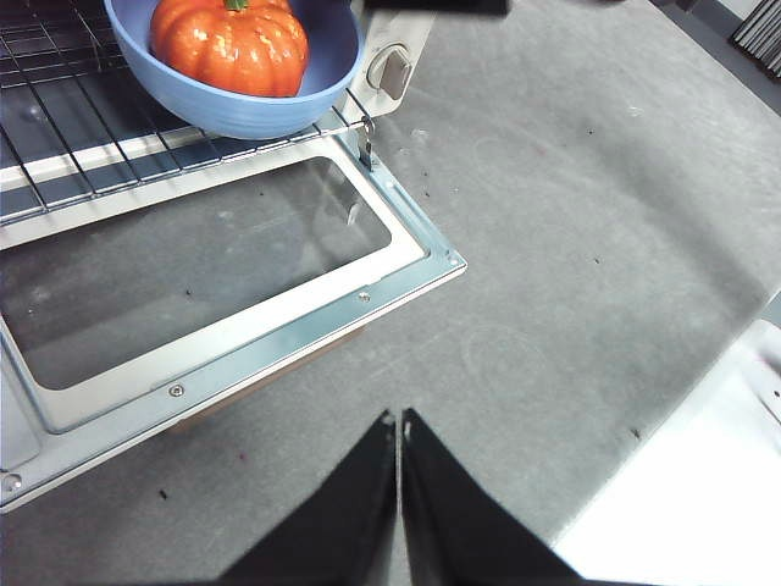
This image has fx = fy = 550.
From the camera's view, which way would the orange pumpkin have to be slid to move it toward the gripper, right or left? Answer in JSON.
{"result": "right"}
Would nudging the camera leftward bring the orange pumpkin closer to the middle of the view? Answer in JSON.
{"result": "yes"}
